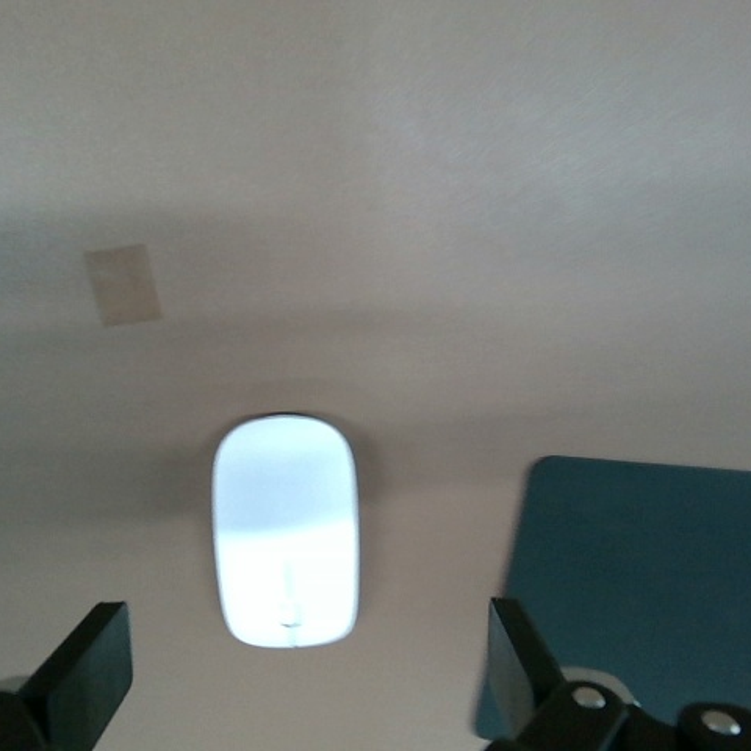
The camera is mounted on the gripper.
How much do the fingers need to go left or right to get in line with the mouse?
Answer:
left by 18 mm
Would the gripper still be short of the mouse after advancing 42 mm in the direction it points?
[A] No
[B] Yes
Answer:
B
